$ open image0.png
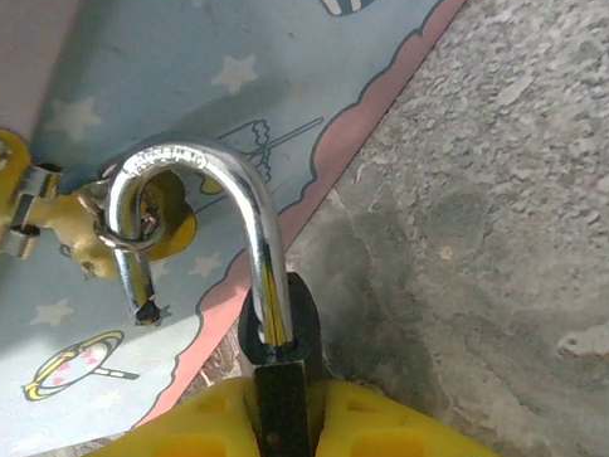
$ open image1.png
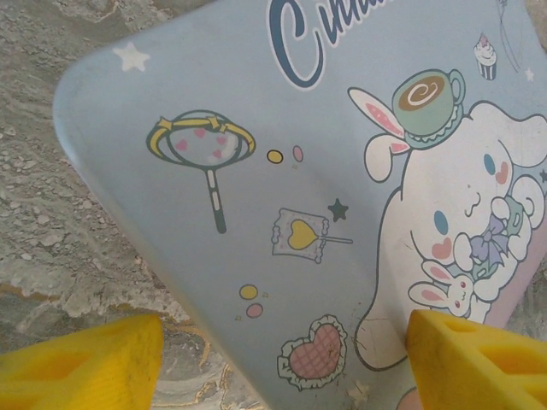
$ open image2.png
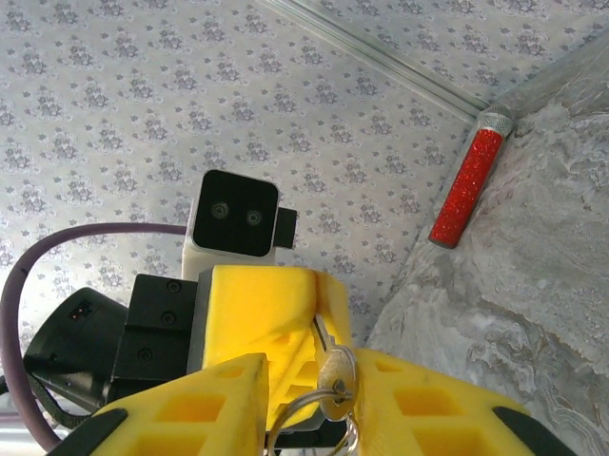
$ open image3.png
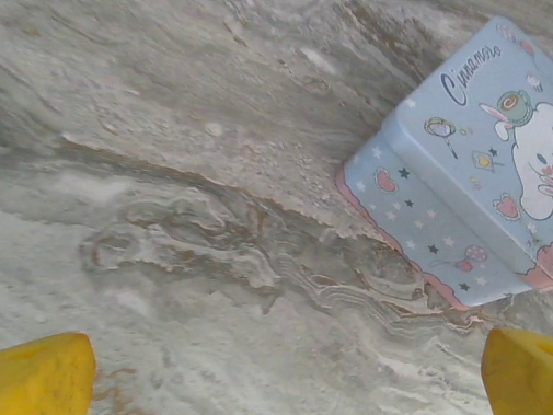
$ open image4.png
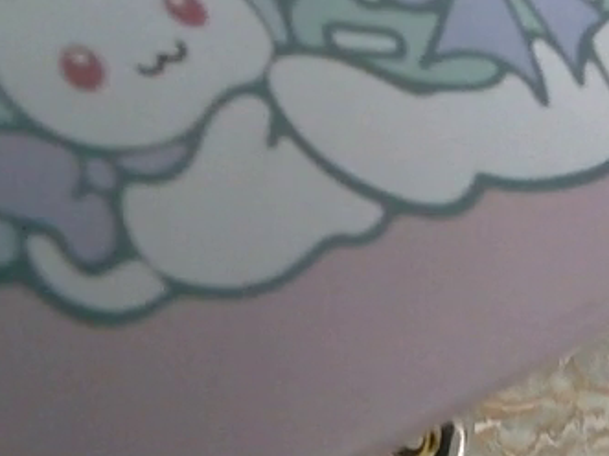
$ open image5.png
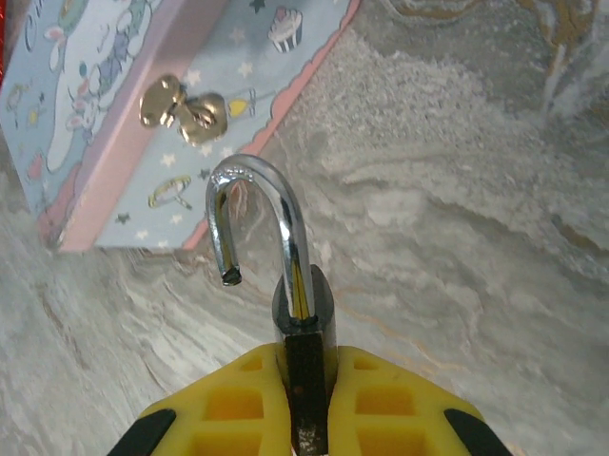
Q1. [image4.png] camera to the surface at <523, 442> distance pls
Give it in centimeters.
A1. Judging by eye, the surface at <523, 442> is 12.4 centimeters from the camera.

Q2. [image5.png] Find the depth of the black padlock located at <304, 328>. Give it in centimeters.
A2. Measured from the camera, the black padlock located at <304, 328> is 7.4 centimeters away.

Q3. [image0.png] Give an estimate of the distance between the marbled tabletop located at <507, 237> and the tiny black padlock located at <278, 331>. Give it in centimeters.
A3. The marbled tabletop located at <507, 237> and the tiny black padlock located at <278, 331> are 3.9 centimeters apart.

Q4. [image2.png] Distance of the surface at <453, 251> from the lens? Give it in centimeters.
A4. The camera is separated from the surface at <453, 251> by 55.1 centimeters.

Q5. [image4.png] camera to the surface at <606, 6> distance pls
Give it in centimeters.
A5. The depth at the surface at <606, 6> is 5.6 centimeters.

